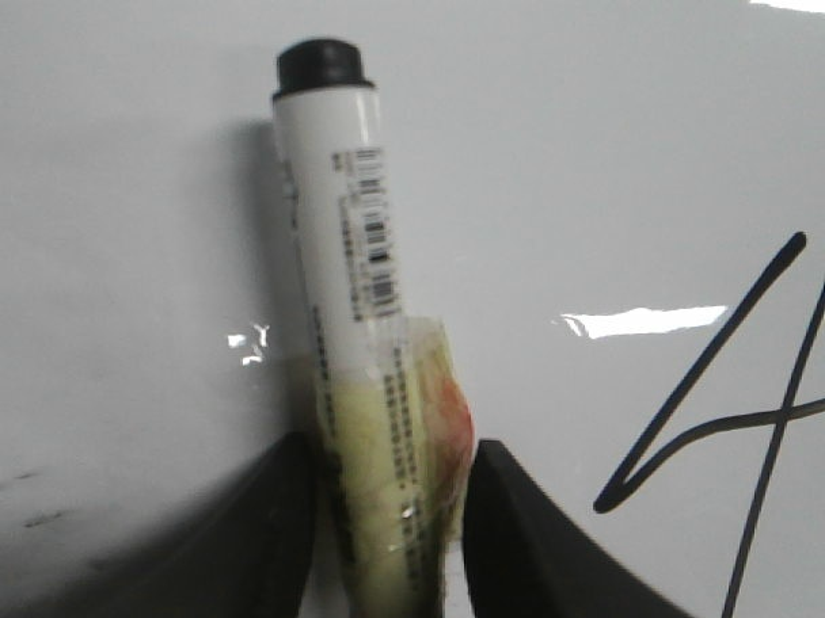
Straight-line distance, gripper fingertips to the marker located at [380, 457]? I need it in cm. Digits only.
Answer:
1.9
